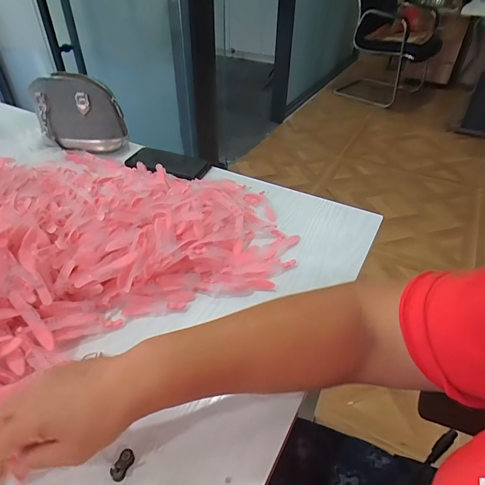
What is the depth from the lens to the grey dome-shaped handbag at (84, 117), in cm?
76.1
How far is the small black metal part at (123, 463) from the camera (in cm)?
31.9
